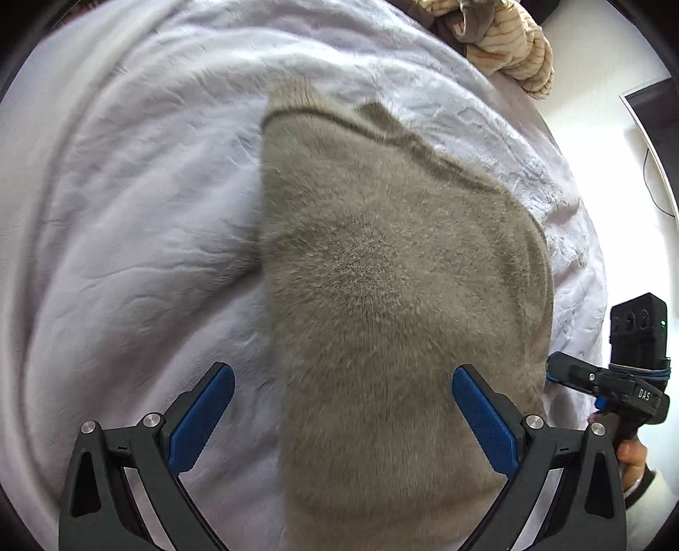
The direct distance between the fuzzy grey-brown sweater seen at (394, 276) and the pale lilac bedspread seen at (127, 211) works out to 12.7 cm.
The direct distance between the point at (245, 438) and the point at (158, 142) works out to 15.6 cm.
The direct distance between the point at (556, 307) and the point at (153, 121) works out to 37.9 cm.
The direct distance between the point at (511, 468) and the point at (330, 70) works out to 23.6 cm.
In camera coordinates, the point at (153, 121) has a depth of 9.9 cm.
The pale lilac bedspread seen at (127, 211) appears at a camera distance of 8.5 cm.
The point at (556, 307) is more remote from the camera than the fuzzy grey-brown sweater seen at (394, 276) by 9.9 cm.
